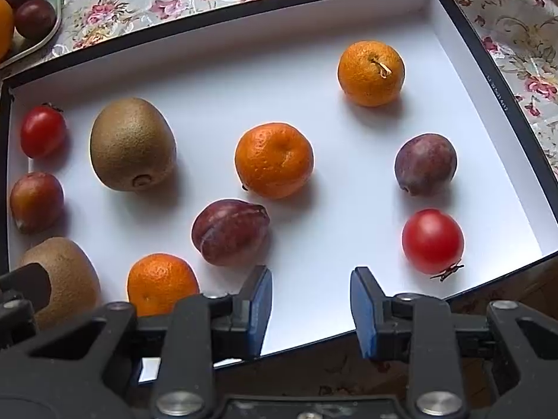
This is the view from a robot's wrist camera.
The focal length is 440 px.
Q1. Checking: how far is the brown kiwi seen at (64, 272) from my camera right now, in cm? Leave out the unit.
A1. 20

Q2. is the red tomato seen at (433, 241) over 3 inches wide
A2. Nope

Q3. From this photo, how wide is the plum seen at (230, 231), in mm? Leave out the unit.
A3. 40

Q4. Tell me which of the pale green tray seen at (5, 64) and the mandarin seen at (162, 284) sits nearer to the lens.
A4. mandarin

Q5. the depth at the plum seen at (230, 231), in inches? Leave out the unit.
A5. 9

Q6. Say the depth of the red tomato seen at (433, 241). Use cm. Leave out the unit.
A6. 22

